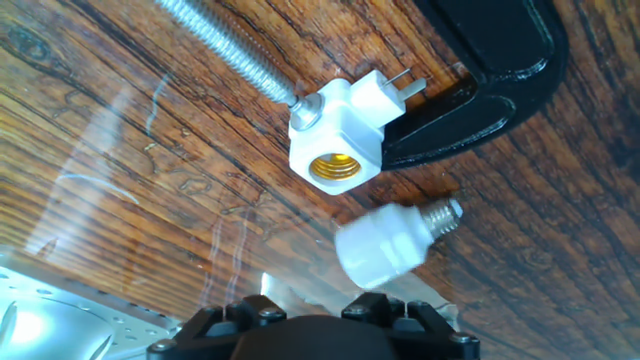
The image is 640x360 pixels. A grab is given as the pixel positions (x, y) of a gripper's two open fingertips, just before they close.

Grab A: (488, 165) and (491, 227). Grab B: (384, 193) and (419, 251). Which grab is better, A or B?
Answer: B

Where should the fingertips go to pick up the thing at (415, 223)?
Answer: [[346, 218], [438, 239]]

